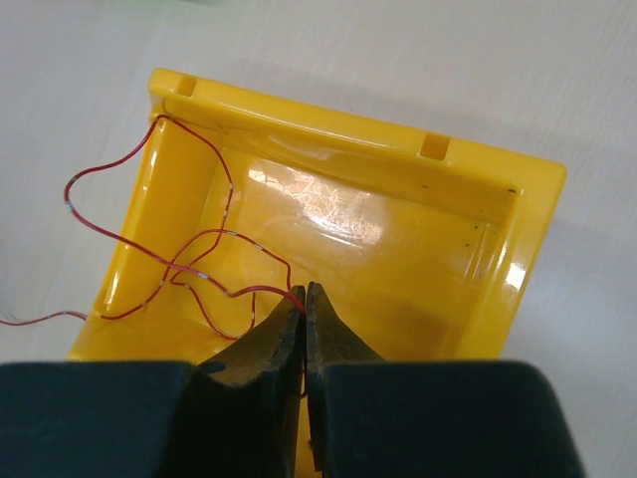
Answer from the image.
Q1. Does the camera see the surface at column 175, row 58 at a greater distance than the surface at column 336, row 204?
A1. yes

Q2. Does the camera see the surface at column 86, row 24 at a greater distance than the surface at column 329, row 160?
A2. yes

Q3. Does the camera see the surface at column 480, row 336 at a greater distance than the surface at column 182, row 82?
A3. no

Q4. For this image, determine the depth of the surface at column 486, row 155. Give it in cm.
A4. 11.1

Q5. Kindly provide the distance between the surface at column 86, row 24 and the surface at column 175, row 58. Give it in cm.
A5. 7.9

